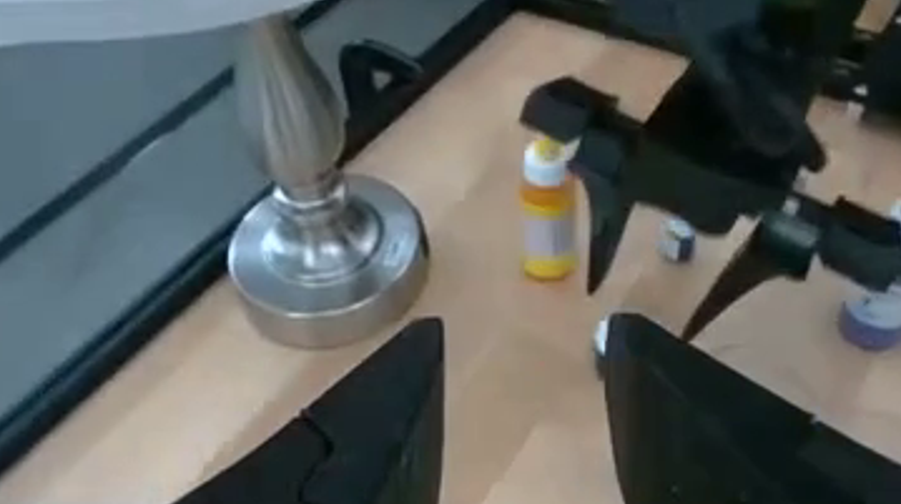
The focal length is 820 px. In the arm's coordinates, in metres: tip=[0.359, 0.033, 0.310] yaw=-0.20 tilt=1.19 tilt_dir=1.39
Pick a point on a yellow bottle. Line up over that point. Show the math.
Yellow bottle: pixel (548, 211)
Where the gripper would land: below the picture
Gap right in the picture ≈ 0.045 m
Gap up in the picture ≈ 0.286 m
Picture right, in the arm's axes = (cos(yaw), sin(yaw)) = (cos(-0.20), sin(-0.20)) = (0.980, -0.199)
Picture up, in the arm's axes = (-sin(yaw), cos(yaw)) = (0.199, 0.980)
Move = gap right × picture right + gap up × picture up = 0.045 × (0.980, -0.199) + 0.286 × (0.199, 0.980) = (0.101, 0.271) m
Goal = tip + move = (0.359, 0.033) + (0.101, 0.271) = (0.460, 0.304) m
Distance to move = √(0.101² + 0.271²) = 0.289 m
Lined up before the move (within 0.02 m)? 0.289 ≥ 0.02, so no
